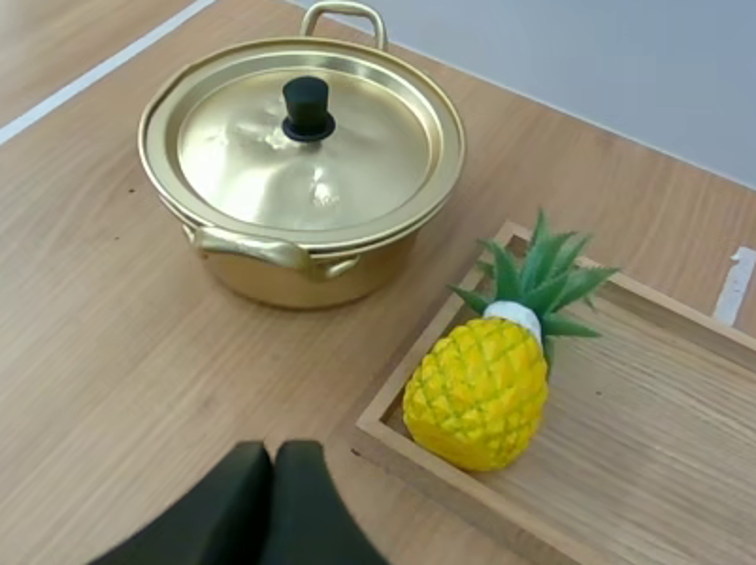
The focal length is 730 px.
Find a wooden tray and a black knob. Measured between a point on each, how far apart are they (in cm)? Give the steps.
Wooden tray: at (732, 477), depth ≈ 34.1 cm
Black knob: at (306, 106), depth ≈ 36.2 cm
Offset in the image plane ≈ 27.0 cm
Depth offset = 36.2 − 34.1 = 2.1 cm
Straight-line distance = √(offset in the image plane² + depth offset²) = √(27.0² + 2.1²) = 27.1 cm
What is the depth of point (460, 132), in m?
0.389
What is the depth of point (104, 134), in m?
0.489
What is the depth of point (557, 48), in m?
0.499
